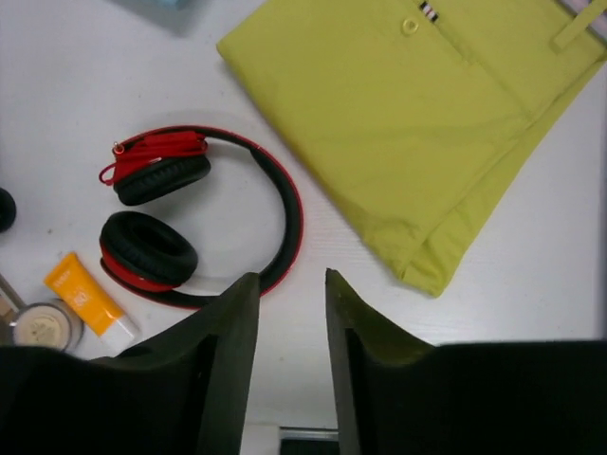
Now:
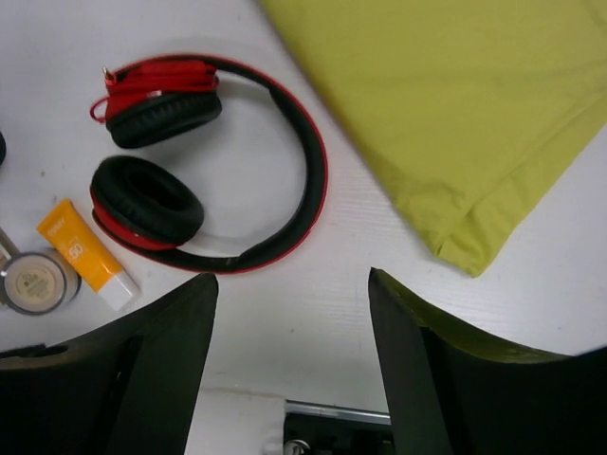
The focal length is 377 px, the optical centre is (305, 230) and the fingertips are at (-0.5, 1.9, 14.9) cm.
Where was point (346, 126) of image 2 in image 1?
[316, 176]
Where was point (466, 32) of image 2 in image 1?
[406, 98]
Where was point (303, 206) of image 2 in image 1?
[284, 245]
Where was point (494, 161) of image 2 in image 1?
[440, 198]
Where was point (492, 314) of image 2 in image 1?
[456, 329]
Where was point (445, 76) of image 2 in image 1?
[393, 132]
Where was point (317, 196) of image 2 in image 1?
[295, 235]
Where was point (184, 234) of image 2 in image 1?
[182, 276]
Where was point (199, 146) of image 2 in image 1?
[191, 200]
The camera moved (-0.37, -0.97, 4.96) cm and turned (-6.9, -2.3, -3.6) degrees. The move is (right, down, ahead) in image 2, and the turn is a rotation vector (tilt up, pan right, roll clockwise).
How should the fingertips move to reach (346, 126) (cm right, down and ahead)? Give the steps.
Same point in image 1: (316, 176)
Lens distortion: small
With the camera's turn undone = (316, 176) rotated by (6.9, 2.3, 3.6) degrees = (337, 130)
Disparity in x = 337 - 346 = -9 px, too small to triangulate
Depth by eye ~ 29.8 cm
Right of the camera = (x - centre x) * depth / focal length = (346 - 305) * 29.8 / 377 = 3.2 cm
Down from the camera = (y - centre y) * depth / focal length = (126 - 230) * 29.8 / 377 = -8.2 cm
Offset = (right, down, depth) - fingertips = (3.2, -8.2, 29.8) - (-0.5, 1.9, 14.9) = (3.7, -10.1, 14.9) cm
Would the fingertips close on that exact spot? no
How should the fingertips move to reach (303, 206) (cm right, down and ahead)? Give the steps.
Same point in image 1: (284, 245)
Lens distortion: small
With the camera's turn undone = (284, 245) rotated by (6.9, 2.3, 3.6) degrees = (300, 199)
Disparity in y = 199 - 206 = -7 px, too small to triangulate
Depth by eye ~ 30.4 cm
Right of the camera = (x - centre x) * depth / focal length = (303 - 305) * 30.4 / 377 = -0.2 cm
Down from the camera = (y - centre y) * depth / focal length = (206 - 230) * 30.4 / 377 = -1.9 cm
Offset = (right, down, depth) - fingertips = (-0.2, -1.9, 30.4) - (-0.5, 1.9, 14.9) = (0.3, -3.8, 15.5) cm
Would the fingertips close on that exact spot? no
